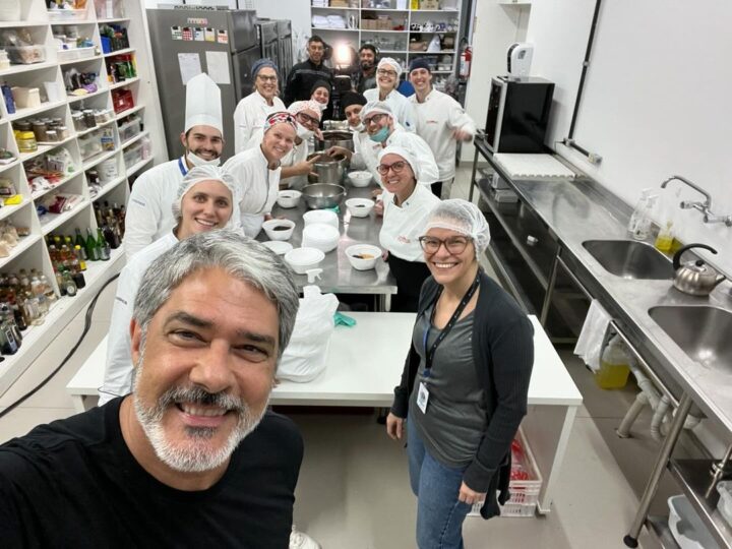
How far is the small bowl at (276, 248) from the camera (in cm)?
263.5
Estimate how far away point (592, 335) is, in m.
2.338
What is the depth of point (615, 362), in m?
2.797
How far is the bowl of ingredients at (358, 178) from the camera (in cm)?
370.1
